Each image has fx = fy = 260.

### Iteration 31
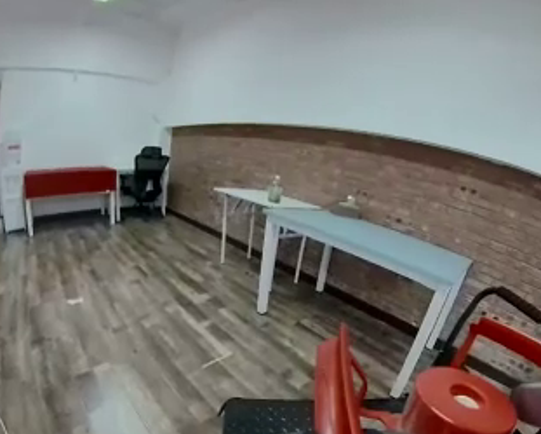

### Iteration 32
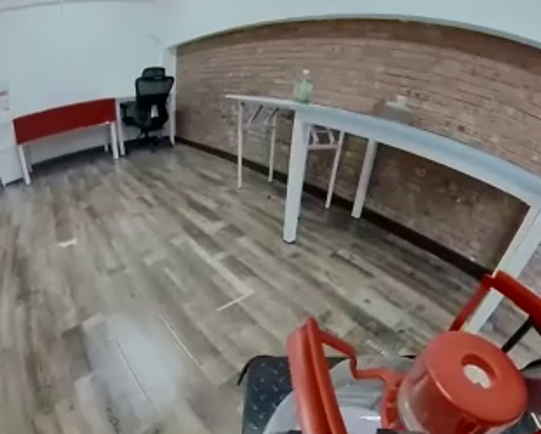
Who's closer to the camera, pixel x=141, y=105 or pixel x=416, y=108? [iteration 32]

pixel x=416, y=108

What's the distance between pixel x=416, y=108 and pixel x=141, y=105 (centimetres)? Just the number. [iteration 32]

327

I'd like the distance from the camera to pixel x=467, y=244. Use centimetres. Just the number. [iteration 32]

138

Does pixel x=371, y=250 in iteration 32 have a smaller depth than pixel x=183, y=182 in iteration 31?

Yes.

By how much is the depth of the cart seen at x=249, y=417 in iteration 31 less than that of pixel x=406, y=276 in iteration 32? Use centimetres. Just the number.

54

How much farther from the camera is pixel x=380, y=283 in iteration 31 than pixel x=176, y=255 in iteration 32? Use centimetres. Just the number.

50

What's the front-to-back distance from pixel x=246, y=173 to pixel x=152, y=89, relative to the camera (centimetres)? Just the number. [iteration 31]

124

